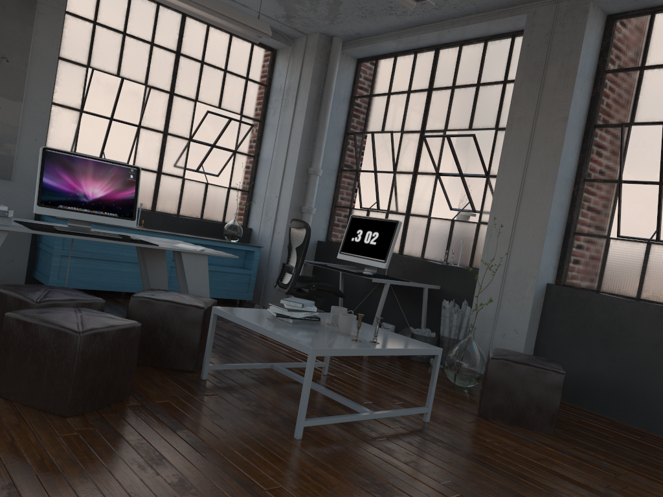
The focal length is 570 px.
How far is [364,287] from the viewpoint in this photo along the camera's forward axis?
20.8ft

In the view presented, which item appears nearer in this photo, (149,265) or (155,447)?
(155,447)

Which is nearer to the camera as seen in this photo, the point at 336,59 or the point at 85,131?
the point at 85,131

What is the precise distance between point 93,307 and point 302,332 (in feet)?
3.96

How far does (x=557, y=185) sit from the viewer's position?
4.64 meters

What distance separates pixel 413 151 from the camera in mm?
6237

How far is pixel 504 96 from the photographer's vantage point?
5.44 metres

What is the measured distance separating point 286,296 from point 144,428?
14.3 feet

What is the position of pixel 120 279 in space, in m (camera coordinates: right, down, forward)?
(-2.08, 0.15, 5.65)

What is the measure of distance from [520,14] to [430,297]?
268 centimetres

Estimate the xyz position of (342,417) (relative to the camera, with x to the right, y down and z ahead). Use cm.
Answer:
(6, 78, 291)

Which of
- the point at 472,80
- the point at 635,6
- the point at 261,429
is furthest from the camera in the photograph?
the point at 472,80

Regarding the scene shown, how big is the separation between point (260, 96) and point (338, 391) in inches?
183

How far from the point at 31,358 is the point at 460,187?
4.40 meters

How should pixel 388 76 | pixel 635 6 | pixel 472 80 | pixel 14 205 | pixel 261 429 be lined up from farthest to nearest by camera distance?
pixel 388 76, pixel 472 80, pixel 14 205, pixel 635 6, pixel 261 429

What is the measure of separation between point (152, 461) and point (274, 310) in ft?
4.18

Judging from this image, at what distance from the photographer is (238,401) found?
315 cm

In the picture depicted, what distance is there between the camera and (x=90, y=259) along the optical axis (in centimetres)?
545

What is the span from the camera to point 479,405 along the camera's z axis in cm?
375

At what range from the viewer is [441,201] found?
36400 millimetres

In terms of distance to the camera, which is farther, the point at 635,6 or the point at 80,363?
the point at 635,6

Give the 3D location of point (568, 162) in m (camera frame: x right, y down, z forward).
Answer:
(1.94, -0.84, 4.70)

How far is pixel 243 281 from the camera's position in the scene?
6.58 m
